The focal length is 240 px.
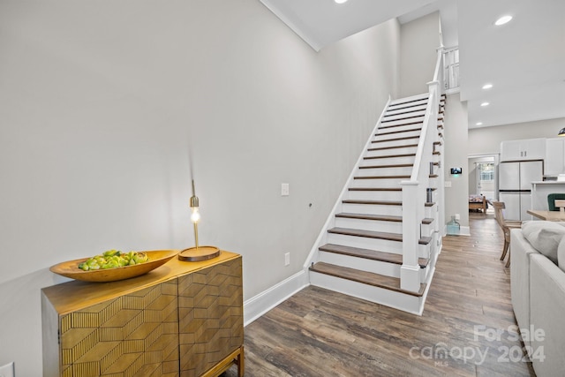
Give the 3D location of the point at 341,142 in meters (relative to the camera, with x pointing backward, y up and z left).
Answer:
(-3.60, 0.68, -0.86)

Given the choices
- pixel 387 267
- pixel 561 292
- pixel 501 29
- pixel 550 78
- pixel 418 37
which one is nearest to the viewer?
pixel 561 292

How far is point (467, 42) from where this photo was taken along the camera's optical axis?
3.37m

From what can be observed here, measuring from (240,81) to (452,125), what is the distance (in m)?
5.41

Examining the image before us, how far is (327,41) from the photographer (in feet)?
9.26

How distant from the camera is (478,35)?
319cm

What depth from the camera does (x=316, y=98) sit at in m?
2.98

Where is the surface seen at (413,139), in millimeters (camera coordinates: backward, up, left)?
(-4246, 858, -2274)

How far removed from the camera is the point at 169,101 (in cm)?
153

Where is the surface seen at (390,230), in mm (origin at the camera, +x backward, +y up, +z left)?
(-3008, -521, -1329)

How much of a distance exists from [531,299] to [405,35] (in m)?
7.44

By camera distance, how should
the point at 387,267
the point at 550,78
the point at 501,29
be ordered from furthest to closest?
the point at 550,78, the point at 501,29, the point at 387,267

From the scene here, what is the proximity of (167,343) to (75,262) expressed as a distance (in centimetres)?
55

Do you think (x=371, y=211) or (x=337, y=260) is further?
(x=371, y=211)

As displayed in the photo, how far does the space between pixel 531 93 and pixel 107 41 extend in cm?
744

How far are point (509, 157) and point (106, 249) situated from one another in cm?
999

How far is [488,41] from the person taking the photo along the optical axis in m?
3.30

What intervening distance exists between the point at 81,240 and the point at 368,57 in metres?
5.13

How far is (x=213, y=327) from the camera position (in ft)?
4.29

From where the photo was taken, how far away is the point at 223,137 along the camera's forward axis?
6.11ft

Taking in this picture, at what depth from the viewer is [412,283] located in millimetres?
2217

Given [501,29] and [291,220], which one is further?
[501,29]
